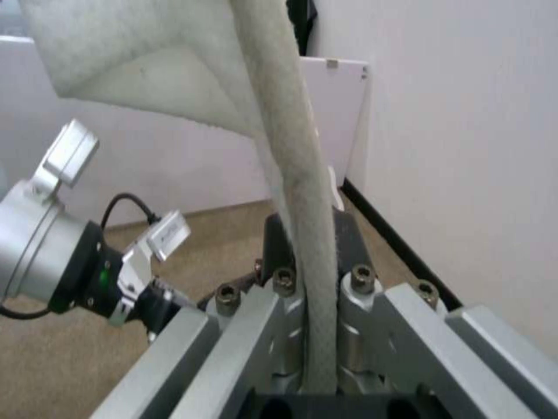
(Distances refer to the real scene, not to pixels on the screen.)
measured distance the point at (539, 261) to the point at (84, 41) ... 91.4 centimeters
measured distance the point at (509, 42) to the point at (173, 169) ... 92.4 centimeters
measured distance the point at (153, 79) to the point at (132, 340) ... 71.2 centimeters
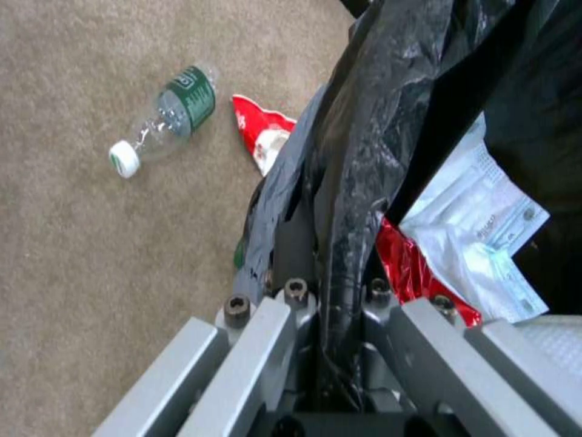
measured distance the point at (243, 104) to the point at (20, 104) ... 28.7 centimeters
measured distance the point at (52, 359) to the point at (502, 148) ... 42.8 centimeters
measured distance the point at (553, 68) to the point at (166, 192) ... 40.5 centimeters
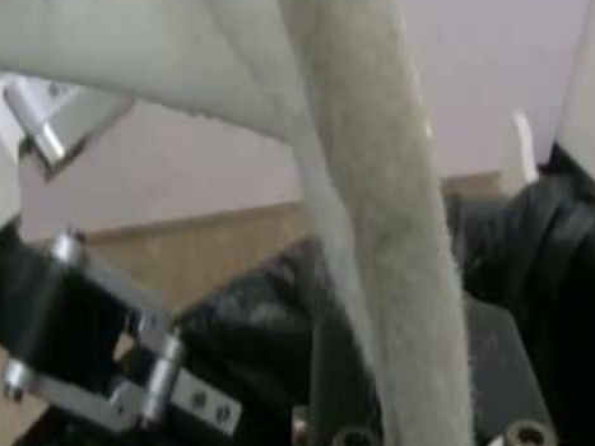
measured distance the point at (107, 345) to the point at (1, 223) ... 4.3 centimeters
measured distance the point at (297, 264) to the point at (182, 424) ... 6.3 centimeters
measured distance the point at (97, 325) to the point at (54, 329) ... 1.6 centimeters
